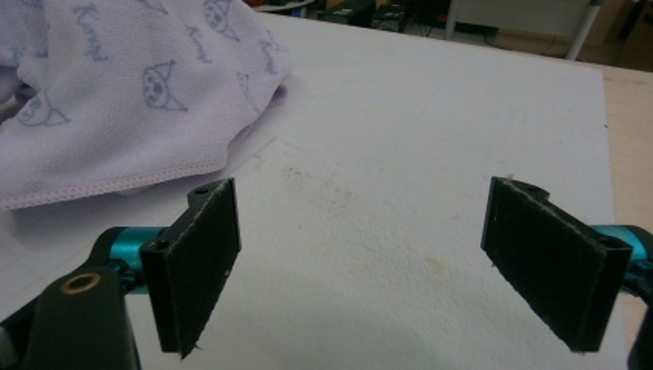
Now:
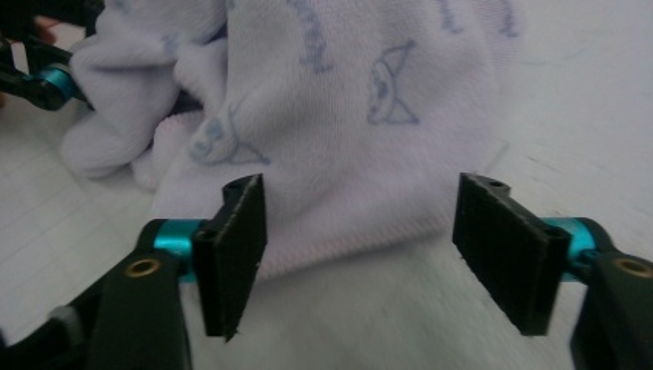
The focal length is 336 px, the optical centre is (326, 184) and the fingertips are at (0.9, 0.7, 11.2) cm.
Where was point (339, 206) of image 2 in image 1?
[127, 156]
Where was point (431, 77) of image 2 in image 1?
[191, 83]
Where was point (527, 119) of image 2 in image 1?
[293, 125]
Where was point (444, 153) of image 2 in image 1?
[204, 128]
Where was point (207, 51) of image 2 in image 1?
[44, 61]
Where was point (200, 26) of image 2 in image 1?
[43, 45]
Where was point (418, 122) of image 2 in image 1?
[186, 110]
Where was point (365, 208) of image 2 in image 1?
[147, 158]
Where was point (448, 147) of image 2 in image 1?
[207, 125]
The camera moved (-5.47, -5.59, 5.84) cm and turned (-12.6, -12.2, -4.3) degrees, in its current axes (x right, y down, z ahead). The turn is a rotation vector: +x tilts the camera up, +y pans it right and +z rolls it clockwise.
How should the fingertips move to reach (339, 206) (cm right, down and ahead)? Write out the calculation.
Same point in image 1: (127, 156)
Lens distortion: small
Without the rotation = (127, 156) rotated by (12.6, 12.2, 4.3) degrees = (213, 73)
Shift in y = 73 - 206 = -133 px
Pixels from centre = 73 - 184 = -111 px
Depth = (focal length × move down - pixels from centre × move ahead) / shift = (336 × (-5.59) - (-111) × 5.84) / (-133) = (-1878.24 - (-648.24)) / (-133) = -1230 / (-133) = 9.2 cm
Right of the camera = (x - centre x) × depth / focal length = (339 - 326) × 9.2 / 336 = 0.4 cm
Down from the camera = (y - centre y) × depth / focal length = (206 - 184) × 9.2 / 336 = 0.6 cm
From the fingertips = (right, down, depth) - fingertips = (0.4, 0.6, 9.2) - (0.9, 0.7, 11.2) = (-0.5, -0.1, -2.0) cm
Between the fingers? yes
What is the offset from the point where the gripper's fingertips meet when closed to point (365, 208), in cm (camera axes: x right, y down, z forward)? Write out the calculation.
Same point in image 1: (147, 158)
Lens distortion: small
Without the rotation = (147, 158) rotated by (12.6, 12.2, 4.3) degrees = (230, 76)
Shift in x = 230 - 365 = -135 px
Pixels from centre = 230 - 326 = -96 px
Depth = (focal length × move right - pixels from centre × move ahead) / shift = (336 × (-5.47) - (-96) × 5.84) / (-135) = (-1837.92 - (-560.64)) / (-135) = -1277.28 / (-135) = 9.5 cm
Right of the camera = (x - centre x) × depth / focal length = (365 - 326) × 9.5 / 336 = 1.1 cm
Down from the camera = (y - centre y) × depth / focal length = (208 - 184) × 9.5 / 336 = 0.7 cm
From the fingertips = (right, down, depth) - fingertips = (1.1, 0.7, 9.5) - (0.9, 0.7, 11.2) = (0.2, 0.0, -1.7) cm
Between the fingers? yes
